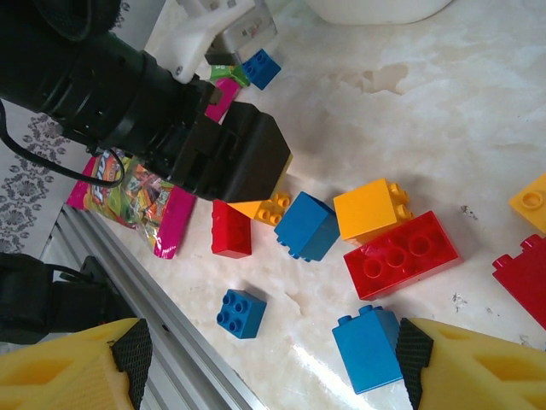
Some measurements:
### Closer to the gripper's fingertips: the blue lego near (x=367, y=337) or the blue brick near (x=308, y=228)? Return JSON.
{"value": "blue lego"}

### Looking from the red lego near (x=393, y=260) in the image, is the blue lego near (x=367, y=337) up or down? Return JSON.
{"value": "down"}

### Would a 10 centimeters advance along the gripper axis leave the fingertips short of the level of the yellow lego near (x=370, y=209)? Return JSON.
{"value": true}

